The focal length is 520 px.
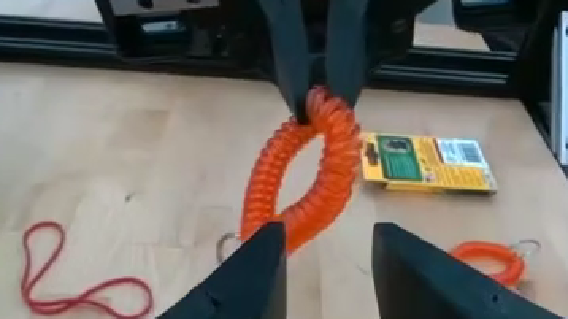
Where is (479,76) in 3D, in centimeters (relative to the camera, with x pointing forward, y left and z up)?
(56.4, -21.6, 9.1)

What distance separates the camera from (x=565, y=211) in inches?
16.96

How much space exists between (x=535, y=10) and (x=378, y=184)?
9.94 inches

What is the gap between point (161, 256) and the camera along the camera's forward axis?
0.37 m

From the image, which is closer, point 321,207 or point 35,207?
point 321,207

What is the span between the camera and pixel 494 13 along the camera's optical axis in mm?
204

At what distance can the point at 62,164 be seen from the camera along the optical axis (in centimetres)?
43.2

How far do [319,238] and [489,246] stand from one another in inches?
5.02

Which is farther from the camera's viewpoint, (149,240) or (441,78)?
(441,78)

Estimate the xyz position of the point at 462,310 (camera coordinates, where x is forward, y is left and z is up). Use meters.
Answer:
(0.067, -0.023, -0.020)

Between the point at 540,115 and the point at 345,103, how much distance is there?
48.1cm

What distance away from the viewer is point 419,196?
0.43m

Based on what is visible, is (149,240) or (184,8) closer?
(184,8)

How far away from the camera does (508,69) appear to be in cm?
58.2

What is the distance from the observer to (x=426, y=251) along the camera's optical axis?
0.290ft

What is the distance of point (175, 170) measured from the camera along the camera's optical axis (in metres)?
0.43

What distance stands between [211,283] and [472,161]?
0.42 metres
